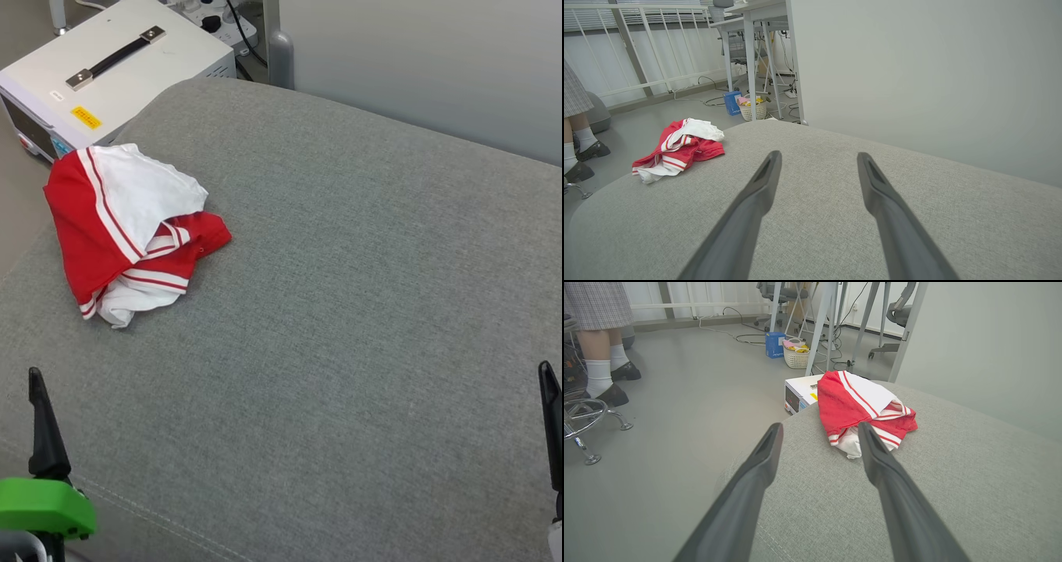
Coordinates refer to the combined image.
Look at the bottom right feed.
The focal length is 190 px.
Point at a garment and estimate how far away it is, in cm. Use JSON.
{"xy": [864, 406], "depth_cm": 28.9}
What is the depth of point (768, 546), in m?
0.201
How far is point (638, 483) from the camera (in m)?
0.633
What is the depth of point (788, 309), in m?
2.455
